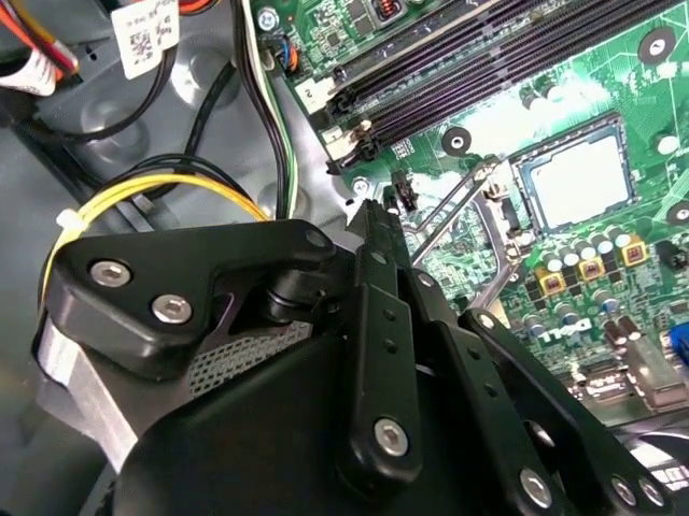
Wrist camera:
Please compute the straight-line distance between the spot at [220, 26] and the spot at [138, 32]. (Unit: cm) Approximately 9.1 cm.
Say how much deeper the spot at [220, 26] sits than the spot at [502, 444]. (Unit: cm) Approximately 9.4 cm.
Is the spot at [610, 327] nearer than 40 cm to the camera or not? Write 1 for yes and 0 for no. 1
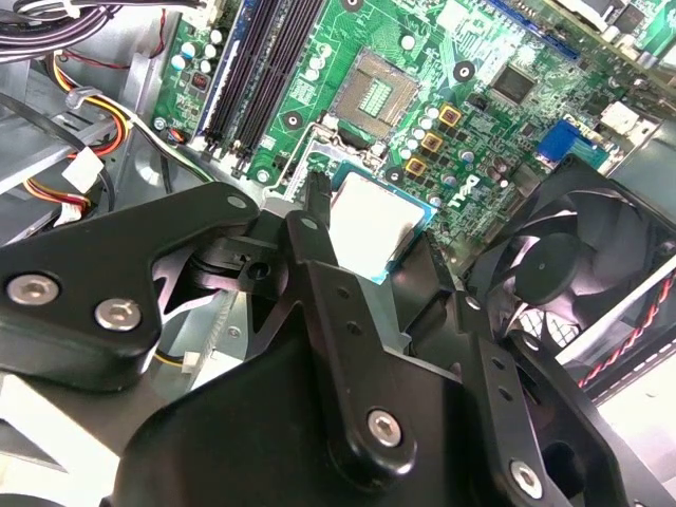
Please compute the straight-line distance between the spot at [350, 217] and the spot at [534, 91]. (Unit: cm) Approximately 17.0 cm.
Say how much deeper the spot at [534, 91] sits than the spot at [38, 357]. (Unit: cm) Approximately 18.7 cm.
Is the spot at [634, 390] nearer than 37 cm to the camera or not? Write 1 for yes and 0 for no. 1
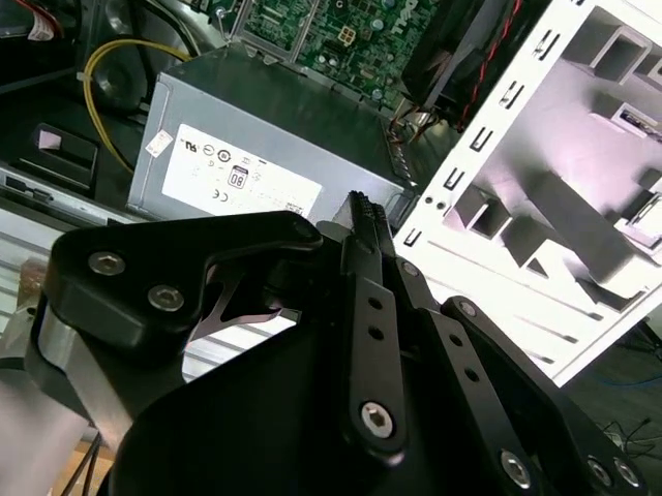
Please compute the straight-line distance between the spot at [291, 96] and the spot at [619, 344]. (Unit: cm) Approximately 185.3 cm.
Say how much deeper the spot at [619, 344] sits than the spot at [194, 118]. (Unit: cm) Approximately 140.6 cm.
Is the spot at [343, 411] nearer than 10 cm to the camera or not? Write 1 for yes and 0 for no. 1
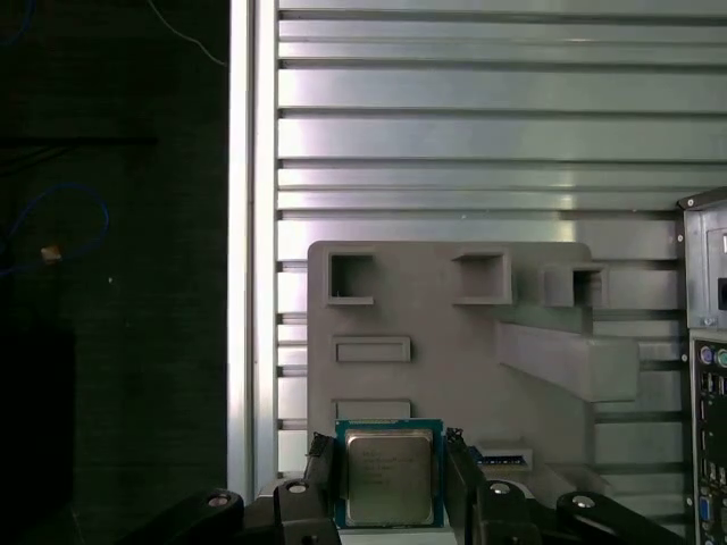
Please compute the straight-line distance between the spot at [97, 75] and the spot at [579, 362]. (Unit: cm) Approximately 142.1 cm.
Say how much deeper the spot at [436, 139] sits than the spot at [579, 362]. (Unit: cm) Approximately 14.7 cm.
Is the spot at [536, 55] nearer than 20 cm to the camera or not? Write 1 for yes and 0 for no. 0
